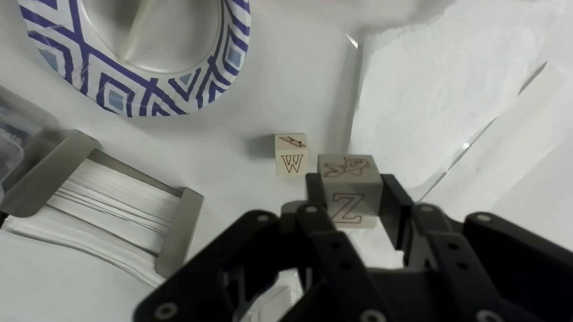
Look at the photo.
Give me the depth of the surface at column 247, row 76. About 288 mm
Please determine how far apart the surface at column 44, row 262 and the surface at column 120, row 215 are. About 66 mm
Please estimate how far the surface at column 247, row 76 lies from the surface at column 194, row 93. About 52 mm
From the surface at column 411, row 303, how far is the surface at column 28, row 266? About 272 mm
